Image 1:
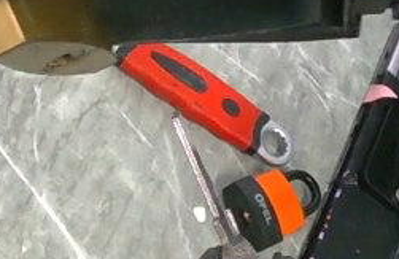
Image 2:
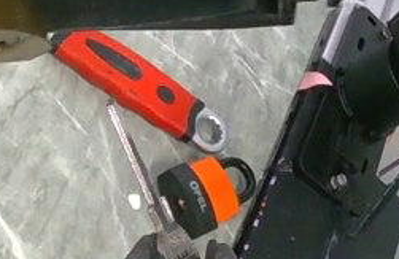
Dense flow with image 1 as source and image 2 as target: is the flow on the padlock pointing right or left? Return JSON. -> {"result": "left"}
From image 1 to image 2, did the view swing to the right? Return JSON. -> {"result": "yes"}
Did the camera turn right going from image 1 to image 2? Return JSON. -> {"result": "yes"}
